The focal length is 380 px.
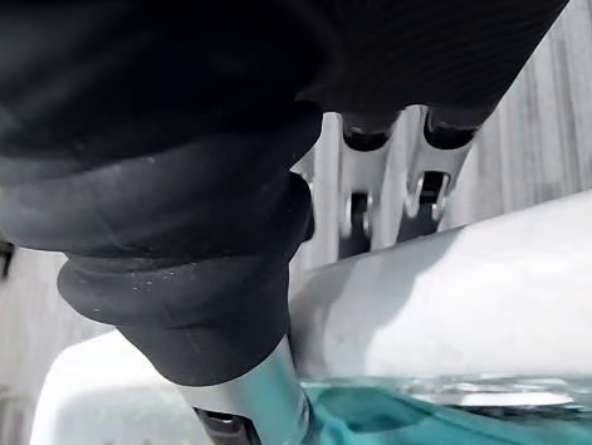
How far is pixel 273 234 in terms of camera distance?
61mm

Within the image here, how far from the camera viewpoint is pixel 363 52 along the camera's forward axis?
64 mm

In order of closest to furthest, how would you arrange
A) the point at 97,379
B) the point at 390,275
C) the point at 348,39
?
the point at 348,39
the point at 390,275
the point at 97,379

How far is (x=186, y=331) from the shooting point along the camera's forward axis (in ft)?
0.206

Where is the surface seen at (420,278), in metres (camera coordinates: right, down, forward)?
(0.025, 0.011, 0.075)

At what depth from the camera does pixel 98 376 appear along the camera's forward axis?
0.164 meters

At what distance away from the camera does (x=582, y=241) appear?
0.207 feet

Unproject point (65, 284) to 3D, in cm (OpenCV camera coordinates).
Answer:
(-3.7, 1.0, 6.3)

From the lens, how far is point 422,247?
7.8 cm

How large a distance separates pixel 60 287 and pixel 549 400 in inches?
4.17

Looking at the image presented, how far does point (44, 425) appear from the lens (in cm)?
16.7

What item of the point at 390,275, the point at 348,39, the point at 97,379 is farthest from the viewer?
the point at 97,379

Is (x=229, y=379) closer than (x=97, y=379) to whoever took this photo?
Yes

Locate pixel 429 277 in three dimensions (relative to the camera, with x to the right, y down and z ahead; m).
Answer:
(0.027, 0.011, 0.074)

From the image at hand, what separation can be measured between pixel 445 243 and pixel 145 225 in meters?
0.055

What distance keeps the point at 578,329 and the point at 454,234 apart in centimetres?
2.7

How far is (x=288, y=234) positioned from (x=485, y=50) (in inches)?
1.81

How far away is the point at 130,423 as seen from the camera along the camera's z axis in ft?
0.566

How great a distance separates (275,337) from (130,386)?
0.404 ft

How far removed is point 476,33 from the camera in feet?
0.206

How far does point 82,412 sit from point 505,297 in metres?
0.180

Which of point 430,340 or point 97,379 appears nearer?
point 430,340
